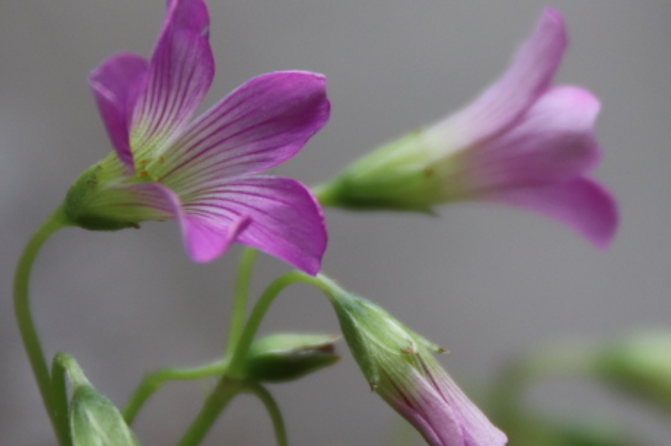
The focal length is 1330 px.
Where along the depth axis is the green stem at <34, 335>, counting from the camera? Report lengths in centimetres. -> 7.0 cm
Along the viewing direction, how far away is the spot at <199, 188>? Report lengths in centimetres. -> 7.2 cm
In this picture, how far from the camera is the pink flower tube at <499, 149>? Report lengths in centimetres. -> 8.3 cm
